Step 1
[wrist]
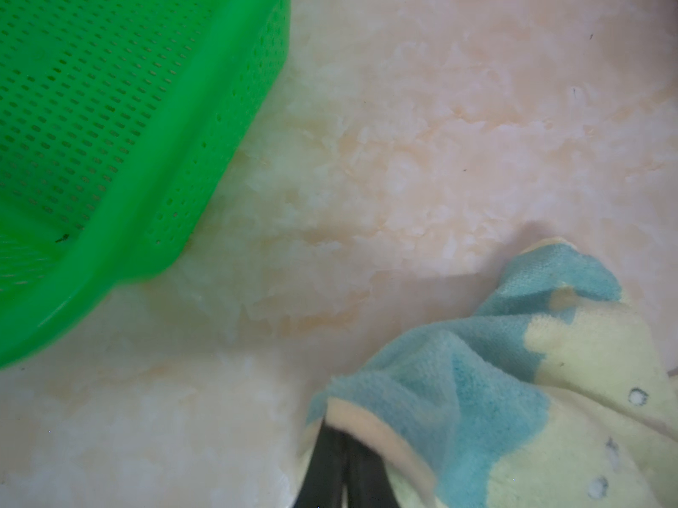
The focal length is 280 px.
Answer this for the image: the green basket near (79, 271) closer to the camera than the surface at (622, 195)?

yes

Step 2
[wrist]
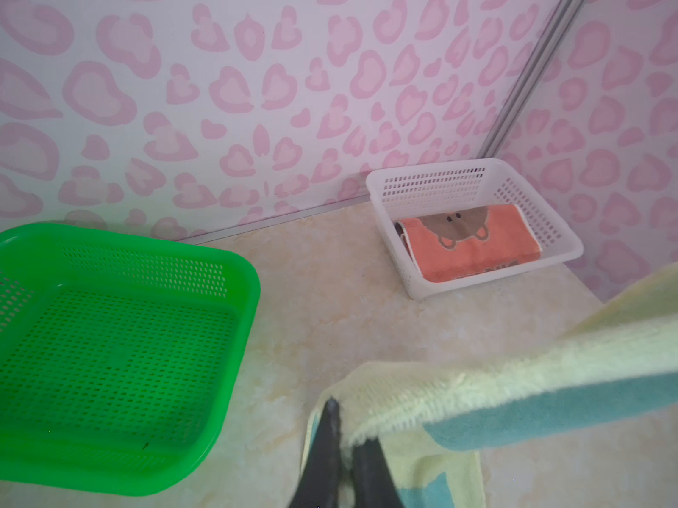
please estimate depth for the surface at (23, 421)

14.0 inches

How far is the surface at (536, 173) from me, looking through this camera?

27.0 inches

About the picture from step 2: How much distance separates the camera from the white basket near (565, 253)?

20.3 inches

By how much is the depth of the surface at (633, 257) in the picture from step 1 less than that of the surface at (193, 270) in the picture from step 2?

9.9 inches

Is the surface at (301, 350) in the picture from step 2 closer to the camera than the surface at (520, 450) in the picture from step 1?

no

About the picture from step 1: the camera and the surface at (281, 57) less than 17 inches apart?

yes

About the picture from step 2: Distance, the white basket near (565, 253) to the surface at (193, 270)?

25.3 inches

